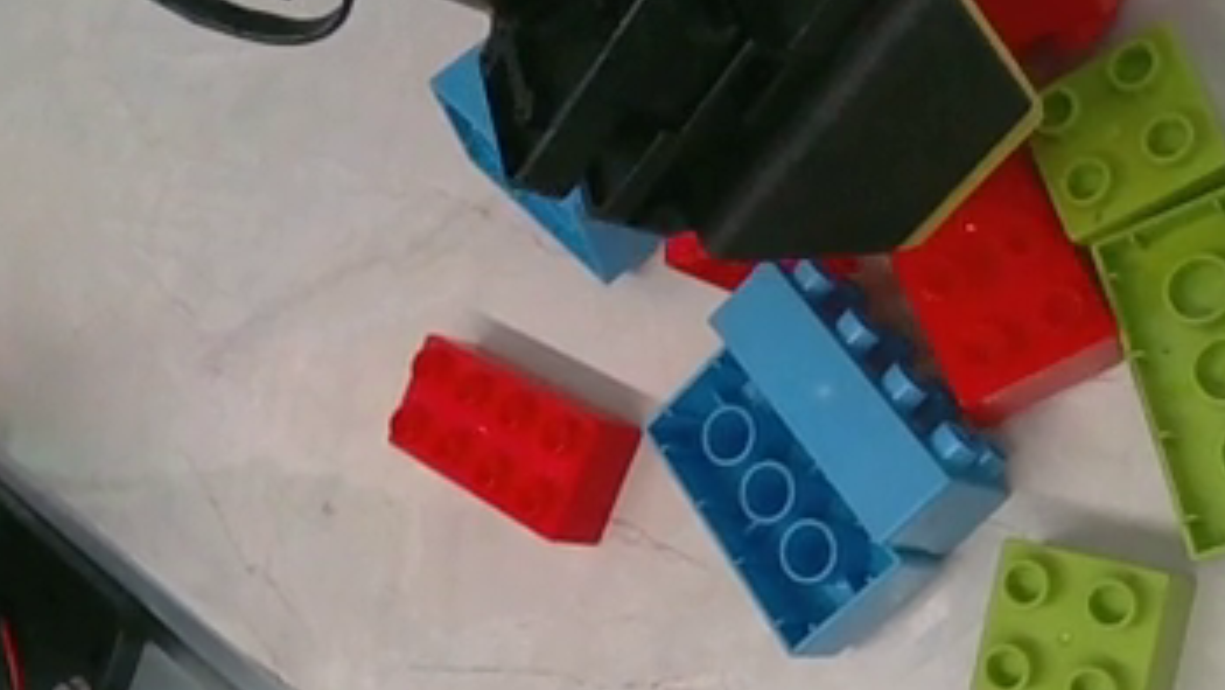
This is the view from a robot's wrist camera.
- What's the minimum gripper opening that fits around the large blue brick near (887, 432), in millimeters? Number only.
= 27
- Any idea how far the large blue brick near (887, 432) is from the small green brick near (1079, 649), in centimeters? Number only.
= 5.3
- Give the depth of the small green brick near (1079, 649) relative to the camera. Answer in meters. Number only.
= 0.250
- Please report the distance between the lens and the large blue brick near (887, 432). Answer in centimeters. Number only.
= 26.5
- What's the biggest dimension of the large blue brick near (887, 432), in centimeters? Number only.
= 6.9
